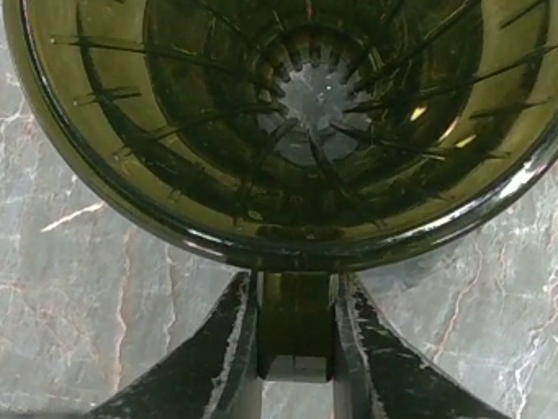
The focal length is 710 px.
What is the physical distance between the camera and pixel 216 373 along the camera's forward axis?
0.091m

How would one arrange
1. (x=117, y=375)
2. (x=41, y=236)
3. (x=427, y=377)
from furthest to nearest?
(x=41, y=236), (x=117, y=375), (x=427, y=377)

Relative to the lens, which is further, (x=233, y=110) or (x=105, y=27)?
(x=233, y=110)

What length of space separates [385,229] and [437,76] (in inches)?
2.34

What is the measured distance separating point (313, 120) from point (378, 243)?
80 mm

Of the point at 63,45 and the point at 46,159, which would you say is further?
the point at 46,159

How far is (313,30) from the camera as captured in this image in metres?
0.184

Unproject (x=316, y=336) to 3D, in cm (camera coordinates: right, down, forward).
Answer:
(0.7, 2.2, 12.3)

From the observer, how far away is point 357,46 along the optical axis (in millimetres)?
183

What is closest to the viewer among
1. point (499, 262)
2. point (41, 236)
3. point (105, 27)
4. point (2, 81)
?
point (105, 27)

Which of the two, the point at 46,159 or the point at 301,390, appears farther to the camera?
the point at 46,159

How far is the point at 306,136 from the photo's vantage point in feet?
0.617

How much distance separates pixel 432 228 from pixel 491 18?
0.057 m

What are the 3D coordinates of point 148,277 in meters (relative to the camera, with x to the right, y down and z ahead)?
(-0.055, 0.029, 0.304)

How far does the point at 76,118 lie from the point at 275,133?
0.073m

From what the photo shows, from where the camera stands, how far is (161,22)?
0.157 metres

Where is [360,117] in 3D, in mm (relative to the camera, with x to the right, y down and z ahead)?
(22, -25, 187)

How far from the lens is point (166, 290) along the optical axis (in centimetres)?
30.1

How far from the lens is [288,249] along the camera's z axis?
118 millimetres

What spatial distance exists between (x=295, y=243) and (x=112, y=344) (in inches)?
8.02

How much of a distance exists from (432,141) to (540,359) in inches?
5.75

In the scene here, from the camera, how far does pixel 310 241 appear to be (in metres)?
0.118

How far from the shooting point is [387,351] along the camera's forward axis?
99 millimetres
